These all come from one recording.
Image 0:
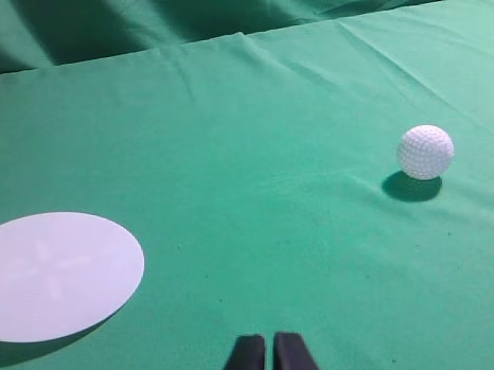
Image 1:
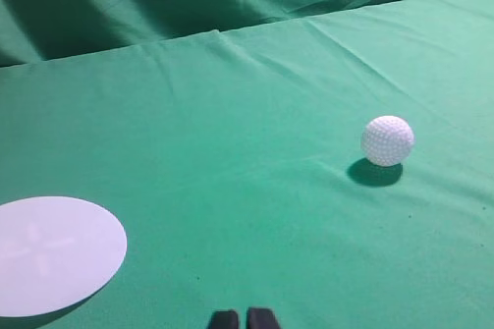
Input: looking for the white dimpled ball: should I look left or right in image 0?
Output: Right
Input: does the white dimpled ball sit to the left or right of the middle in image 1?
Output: Right
